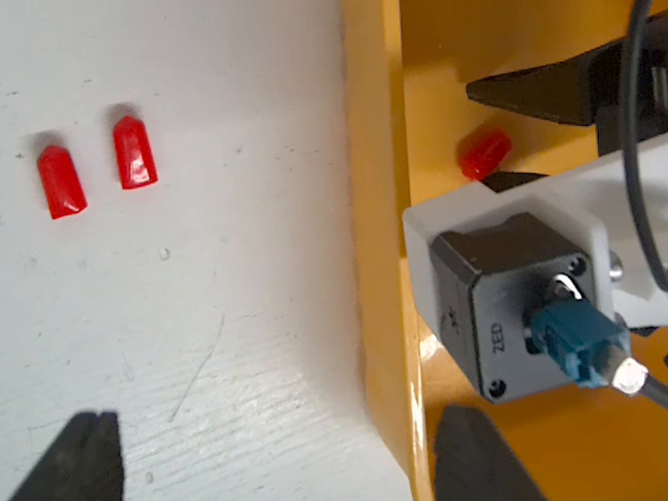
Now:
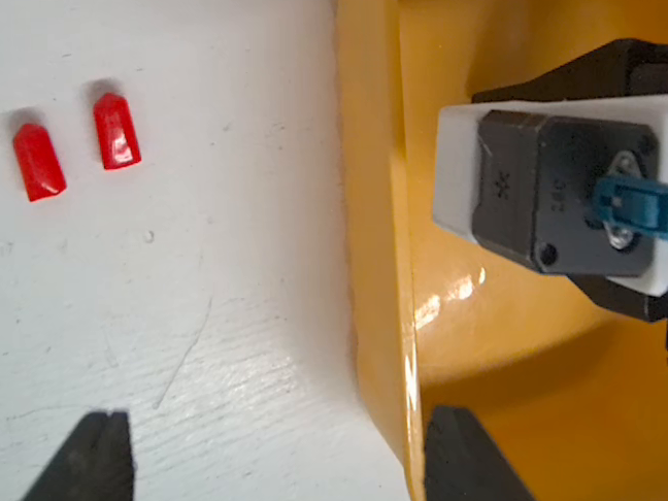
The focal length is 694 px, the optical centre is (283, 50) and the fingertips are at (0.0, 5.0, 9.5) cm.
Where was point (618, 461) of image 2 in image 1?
[622, 478]
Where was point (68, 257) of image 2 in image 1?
[88, 273]
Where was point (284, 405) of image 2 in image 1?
[294, 420]
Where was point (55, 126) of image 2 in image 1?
[76, 147]
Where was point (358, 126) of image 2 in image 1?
[364, 151]
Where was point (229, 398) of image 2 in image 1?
[241, 412]
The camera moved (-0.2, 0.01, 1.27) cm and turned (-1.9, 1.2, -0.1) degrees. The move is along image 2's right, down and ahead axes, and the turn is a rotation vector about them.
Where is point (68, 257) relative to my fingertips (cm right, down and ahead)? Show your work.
Match in image 1: (88, 273)
Lens distortion: small
Corrected for the turn = (88, 273) rotated by (1.9, -1.2, 0.1) degrees = (74, 249)
Parallax in y = 249 − 257 = -8 px, too small to triangulate
Estimated depth ≈ 24.1 cm
Right of the camera ≈ -7.5 cm
Down from the camera ≈ 6.7 cm
Offset = (right, down, depth) − fingertips = (-7.5, 6.7, 24.1) − (0.0, 5.0, 9.5) = (-7.5, 1.7, 14.6) cm
Is that point where the fingertips would close? no
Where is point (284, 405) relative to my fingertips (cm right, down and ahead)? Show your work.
Match in image 1: (294, 420)
Lens distortion: small, but non-square pixels can throw off triangulation
Estimated depth ≈ 26.9 cm
Right of the camera ≈ 0.0 cm
Down from the camera ≈ 12.9 cm
Offset = (right, down, depth) − fingertips = (0.0, 12.9, 26.9) − (0.0, 5.0, 9.5) = (0.0, 7.9, 17.4) cm
Is that point where the fingertips would close? no
